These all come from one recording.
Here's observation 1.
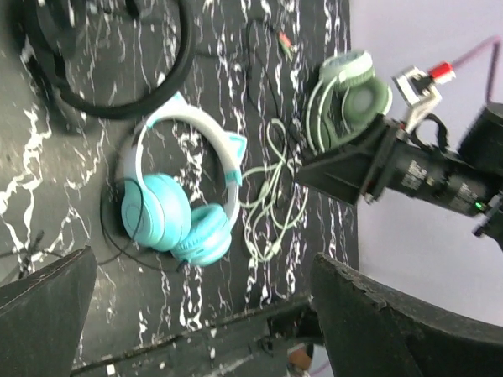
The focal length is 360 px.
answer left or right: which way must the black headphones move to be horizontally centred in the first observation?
Right.
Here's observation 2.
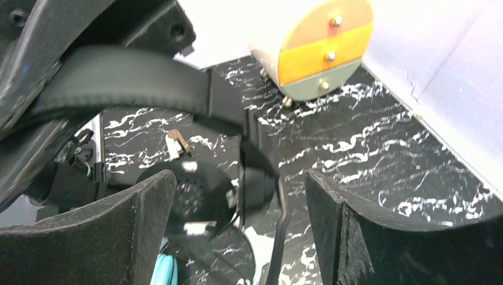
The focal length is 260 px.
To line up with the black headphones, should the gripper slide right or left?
Left.
